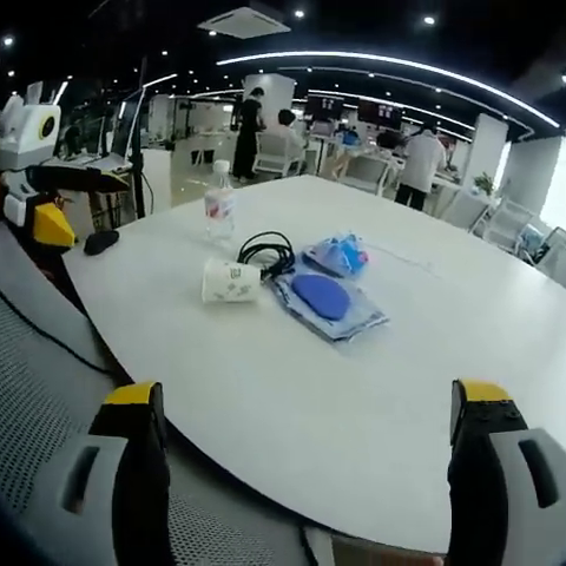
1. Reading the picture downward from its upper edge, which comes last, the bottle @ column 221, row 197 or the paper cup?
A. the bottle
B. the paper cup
B
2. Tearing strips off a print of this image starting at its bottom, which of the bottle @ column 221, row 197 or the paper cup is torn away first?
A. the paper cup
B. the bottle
A
